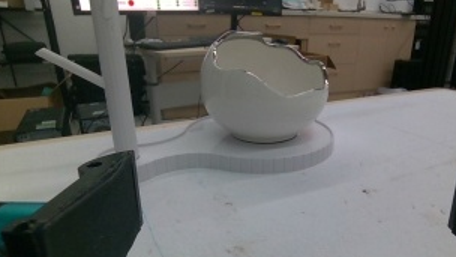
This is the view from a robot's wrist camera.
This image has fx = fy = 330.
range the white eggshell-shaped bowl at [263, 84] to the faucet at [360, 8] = 3.3 metres.
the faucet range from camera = 3.2 metres.
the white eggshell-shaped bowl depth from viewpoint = 0.3 metres.
